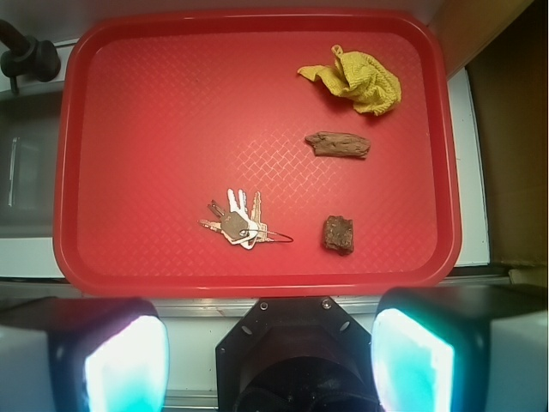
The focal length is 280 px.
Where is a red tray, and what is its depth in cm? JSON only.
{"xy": [136, 275], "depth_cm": 28.9}
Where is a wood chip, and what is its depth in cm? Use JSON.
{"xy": [337, 144], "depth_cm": 29.5}
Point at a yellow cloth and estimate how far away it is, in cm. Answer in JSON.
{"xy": [361, 78], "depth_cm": 26.6}
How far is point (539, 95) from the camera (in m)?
0.226
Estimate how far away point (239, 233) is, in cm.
29.1
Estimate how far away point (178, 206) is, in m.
0.296
